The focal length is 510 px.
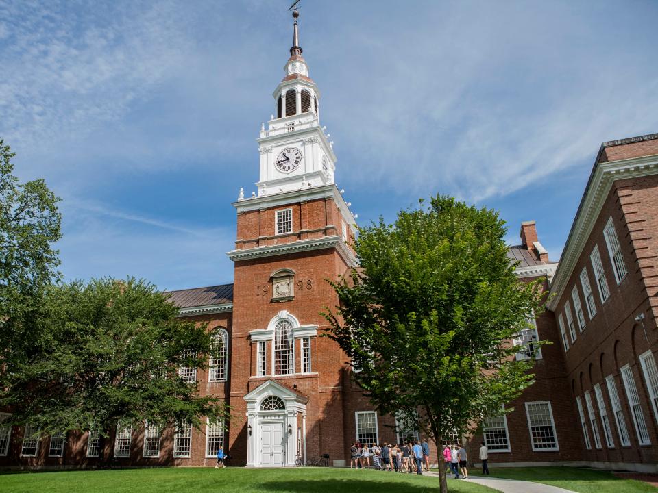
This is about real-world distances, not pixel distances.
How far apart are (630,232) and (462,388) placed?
743cm

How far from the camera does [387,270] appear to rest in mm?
16609

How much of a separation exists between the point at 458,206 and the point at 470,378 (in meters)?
13.6

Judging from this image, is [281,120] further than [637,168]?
Yes

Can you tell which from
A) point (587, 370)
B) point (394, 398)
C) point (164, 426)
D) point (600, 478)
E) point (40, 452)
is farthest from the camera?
point (40, 452)

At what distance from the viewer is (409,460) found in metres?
24.6

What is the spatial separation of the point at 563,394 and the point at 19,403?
30.7 metres

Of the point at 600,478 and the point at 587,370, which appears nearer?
the point at 600,478

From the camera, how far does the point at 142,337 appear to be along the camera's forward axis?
28312 mm

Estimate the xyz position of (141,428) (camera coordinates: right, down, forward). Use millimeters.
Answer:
(-12307, 11992, 33781)

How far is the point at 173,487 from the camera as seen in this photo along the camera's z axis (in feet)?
53.8

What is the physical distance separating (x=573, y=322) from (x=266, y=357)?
17.3 m

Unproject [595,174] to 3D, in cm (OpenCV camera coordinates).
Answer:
(915, -246, 1769)

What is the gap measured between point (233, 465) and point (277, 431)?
12.3 feet

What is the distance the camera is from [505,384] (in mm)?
15039

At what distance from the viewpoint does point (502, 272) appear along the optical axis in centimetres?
1800

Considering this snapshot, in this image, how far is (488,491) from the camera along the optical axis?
15.7m

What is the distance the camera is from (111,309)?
29.1m

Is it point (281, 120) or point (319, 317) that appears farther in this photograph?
point (281, 120)

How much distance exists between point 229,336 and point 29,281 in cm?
1334

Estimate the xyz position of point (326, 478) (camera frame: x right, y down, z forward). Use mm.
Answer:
(-89, 8652, 19188)

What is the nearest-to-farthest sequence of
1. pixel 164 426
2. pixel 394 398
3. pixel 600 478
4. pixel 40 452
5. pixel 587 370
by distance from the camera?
pixel 394 398
pixel 600 478
pixel 587 370
pixel 164 426
pixel 40 452

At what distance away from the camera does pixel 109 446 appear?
33812 mm
